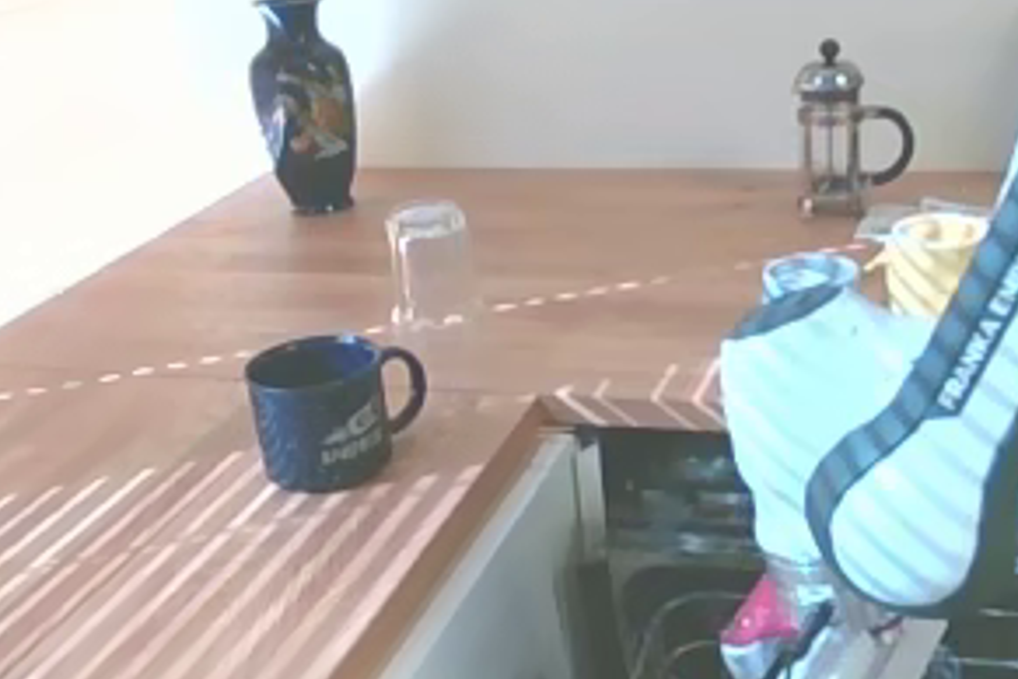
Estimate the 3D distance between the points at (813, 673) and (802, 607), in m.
0.042
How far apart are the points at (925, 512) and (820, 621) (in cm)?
16.2
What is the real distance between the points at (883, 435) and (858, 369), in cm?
10.6
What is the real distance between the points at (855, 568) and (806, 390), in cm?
11.7
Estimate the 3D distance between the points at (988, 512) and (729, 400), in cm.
18.1
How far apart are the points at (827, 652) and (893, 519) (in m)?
0.161
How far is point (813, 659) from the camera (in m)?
0.738
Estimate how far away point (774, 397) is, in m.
0.721
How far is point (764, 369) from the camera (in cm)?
72.0
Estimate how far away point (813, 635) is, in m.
0.739
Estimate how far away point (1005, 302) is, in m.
0.575
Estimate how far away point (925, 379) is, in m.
0.599
